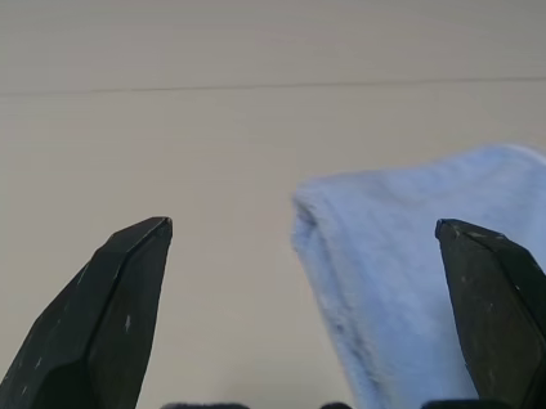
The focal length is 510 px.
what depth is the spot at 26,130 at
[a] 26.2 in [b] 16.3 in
b
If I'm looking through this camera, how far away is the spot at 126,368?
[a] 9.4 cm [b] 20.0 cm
a
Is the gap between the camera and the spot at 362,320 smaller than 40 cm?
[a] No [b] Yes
b
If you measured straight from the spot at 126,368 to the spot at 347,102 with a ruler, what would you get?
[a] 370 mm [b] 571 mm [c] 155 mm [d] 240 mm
a
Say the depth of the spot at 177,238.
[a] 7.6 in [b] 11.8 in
b
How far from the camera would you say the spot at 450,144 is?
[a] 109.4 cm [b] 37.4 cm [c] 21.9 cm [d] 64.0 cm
b
